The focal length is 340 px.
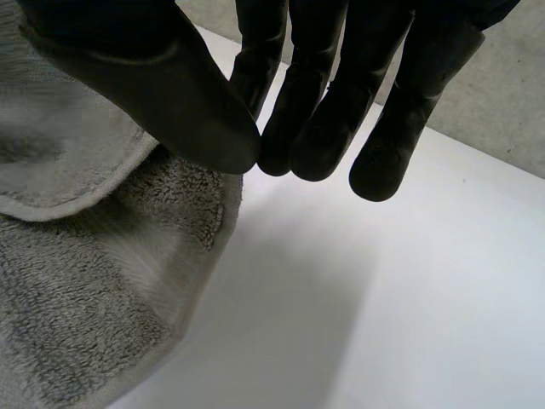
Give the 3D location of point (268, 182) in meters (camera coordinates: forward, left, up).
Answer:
(0.278, 0.001, 0.016)

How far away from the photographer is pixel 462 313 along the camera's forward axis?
214 millimetres

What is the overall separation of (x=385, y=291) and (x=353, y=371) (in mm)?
65

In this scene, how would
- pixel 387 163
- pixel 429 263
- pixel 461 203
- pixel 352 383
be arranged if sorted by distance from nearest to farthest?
pixel 387 163, pixel 352 383, pixel 429 263, pixel 461 203

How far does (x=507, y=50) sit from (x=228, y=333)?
1.886 ft

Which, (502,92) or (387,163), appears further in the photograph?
(502,92)

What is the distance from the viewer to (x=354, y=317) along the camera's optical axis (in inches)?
7.46

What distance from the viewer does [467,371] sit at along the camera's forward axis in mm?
182

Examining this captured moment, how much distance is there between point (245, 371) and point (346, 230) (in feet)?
0.45

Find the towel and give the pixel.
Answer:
(77,290)

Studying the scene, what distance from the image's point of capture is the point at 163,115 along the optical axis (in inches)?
2.88

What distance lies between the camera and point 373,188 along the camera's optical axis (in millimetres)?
109

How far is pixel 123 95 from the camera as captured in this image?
0.218 ft

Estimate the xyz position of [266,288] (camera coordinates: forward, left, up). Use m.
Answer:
(0.190, 0.002, -0.049)

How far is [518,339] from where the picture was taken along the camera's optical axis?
210 mm

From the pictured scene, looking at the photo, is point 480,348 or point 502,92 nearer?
point 480,348

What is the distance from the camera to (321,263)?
8.57 inches

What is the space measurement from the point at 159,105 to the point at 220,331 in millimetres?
124
